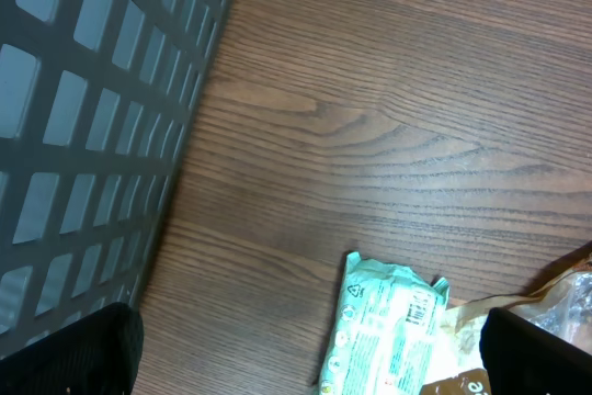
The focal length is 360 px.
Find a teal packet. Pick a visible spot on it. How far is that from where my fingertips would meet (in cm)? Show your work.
Where the fingertips would meet: at (302, 324), depth ≈ 9.5 cm
Teal packet: at (390, 307), depth ≈ 25.7 cm
Ahead = object depth − fingertip depth = 25.7 − 9.5 = 16.2 cm
Right of the fingertips ≈ 6.2 cm
Down from the fingertips ≈ 4.5 cm
Straight-line distance = √(ahead² + right² + down²) = √(16.2² + 6.2² + 4.5²) = 17.9 cm
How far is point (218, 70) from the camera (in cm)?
28.6
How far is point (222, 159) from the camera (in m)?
0.29
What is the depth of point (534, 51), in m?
0.27
